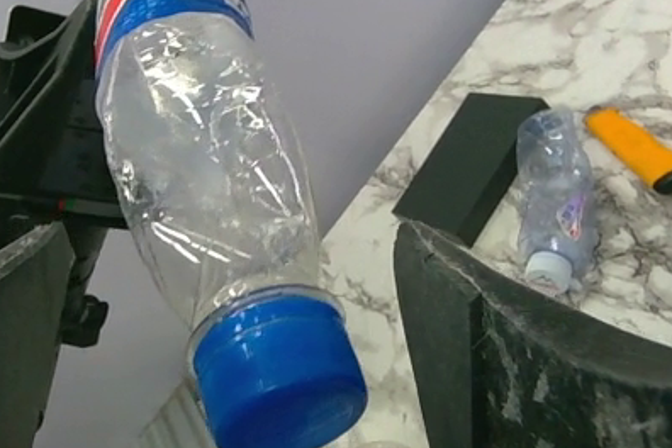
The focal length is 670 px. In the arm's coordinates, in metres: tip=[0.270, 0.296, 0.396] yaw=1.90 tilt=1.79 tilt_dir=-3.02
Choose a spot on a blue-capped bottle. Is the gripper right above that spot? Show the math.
Blue-capped bottle: pixel (202, 146)
Spot straight below the gripper: (228, 239)
Error right in the image ≈ 0.010 m (as if seen from straight overhead; perspective puts the point's pixel left of the landing spot)
Error up in the image ≈ 0.006 m
Image right, in the arm's axes = (cos(yaw), sin(yaw)) = (cos(1.90), sin(1.90)) = (-0.323, 0.946)
Image up, in the arm's axes = (-sin(yaw), cos(yaw)) = (-0.946, -0.323)
Move = error right × image right + error up × image up = 0.010 × (-0.323, 0.946) + 0.006 × (-0.946, -0.323) = (-0.009, 0.008) m
Target = tip + move = (0.270, 0.296) + (-0.009, 0.008) = (0.261, 0.304) m
Distance to move = √((-0.009)² + 0.008²) = 0.012 m
Lined up (within 0.02 m)? 0.012 < 0.02, so yes
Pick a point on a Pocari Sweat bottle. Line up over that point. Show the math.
Pocari Sweat bottle: pixel (557, 241)
Spot straight below the gripper: (228, 239)
Error right in the image ≈ 0.011 m
Error up in the image ≈ 0.273 m
Image right, in the arm's axes = (cos(yaw), sin(yaw)) = (cos(1.90), sin(1.90)) = (-0.323, 0.946)
Image up, in the arm's axes = (-sin(yaw), cos(yaw)) = (-0.946, -0.323)
Move = error right × image right + error up × image up = 0.011 × (-0.323, 0.946) + 0.273 × (-0.946, -0.323) = (-0.262, -0.078) m
Target = tip + move = (0.270, 0.296) + (-0.262, -0.078) = (0.008, 0.218) m
Distance to move = √((-0.262)² + (-0.078)²) = 0.273 m
Lined up already (within 0.02 m)? 0.273 ≥ 0.02, so no
